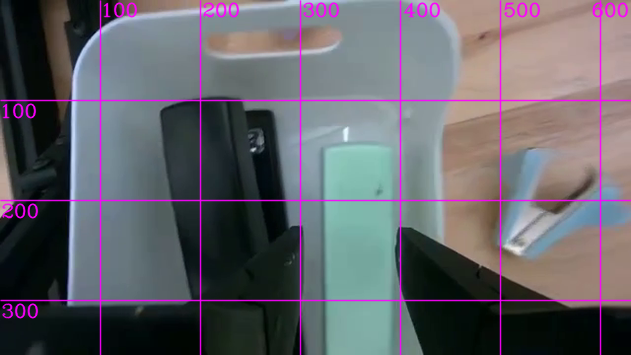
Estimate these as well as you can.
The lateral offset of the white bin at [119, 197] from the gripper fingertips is 4 in to the left.
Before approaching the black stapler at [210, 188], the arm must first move 2 in to the left and 0 in up.
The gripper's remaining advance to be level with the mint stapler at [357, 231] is 1 in.
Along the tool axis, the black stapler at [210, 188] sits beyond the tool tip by 1 in.
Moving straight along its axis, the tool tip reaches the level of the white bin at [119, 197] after 1 in.
